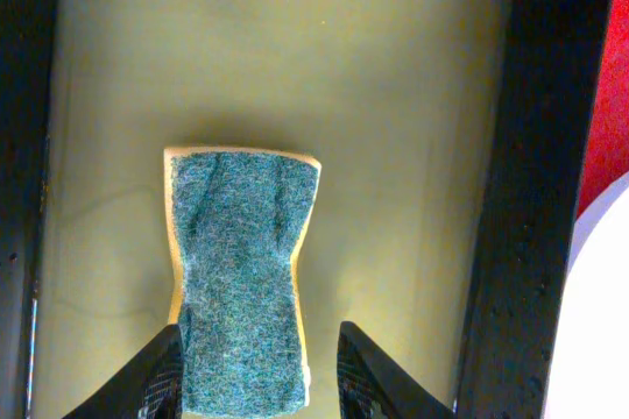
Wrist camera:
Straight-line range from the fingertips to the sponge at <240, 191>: 2.0 inches.
